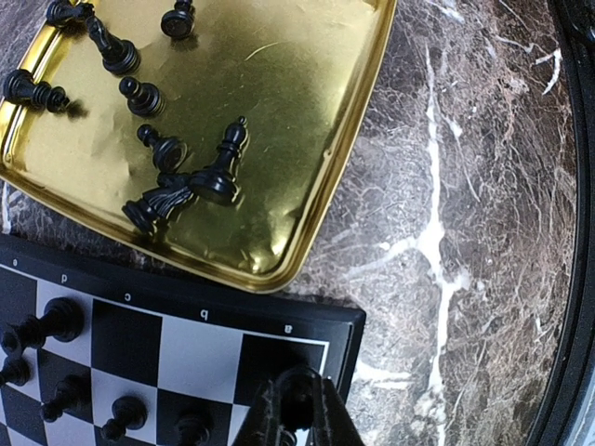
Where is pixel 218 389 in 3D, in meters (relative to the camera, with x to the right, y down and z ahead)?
(-0.028, 0.065, 0.112)

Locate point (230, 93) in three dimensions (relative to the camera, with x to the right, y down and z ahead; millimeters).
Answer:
(-26, -57, 130)

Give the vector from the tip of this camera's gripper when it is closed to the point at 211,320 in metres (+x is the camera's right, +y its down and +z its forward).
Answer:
(-0.031, -0.018, 0.020)

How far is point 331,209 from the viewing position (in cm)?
13.3

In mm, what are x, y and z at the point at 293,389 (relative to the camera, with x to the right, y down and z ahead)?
(1, 55, 95)

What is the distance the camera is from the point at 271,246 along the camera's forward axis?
129 mm

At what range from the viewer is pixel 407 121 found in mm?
137

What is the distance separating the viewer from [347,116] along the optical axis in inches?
5.14

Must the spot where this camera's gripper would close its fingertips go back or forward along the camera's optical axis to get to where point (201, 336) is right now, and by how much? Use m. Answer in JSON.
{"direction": "forward", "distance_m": 0.020}

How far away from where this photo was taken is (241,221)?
12.9cm

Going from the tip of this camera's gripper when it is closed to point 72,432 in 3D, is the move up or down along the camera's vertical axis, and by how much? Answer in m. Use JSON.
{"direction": "down", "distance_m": 0.047}

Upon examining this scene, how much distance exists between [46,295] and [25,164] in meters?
0.071

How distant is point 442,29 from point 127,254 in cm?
19.9

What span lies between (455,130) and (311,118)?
2.85 inches

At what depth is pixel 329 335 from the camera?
4.55 inches

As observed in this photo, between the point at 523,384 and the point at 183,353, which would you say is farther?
the point at 523,384

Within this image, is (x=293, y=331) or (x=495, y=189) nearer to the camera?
(x=293, y=331)

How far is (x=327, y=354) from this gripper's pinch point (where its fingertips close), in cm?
2.6

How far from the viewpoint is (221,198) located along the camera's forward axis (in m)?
0.118

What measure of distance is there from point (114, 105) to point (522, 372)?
261 millimetres

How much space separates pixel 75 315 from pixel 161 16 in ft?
0.479

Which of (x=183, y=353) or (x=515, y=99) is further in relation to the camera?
(x=515, y=99)

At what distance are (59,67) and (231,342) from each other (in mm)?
164

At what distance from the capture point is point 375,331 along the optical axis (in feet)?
0.437

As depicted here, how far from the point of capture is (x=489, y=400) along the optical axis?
0.446 feet
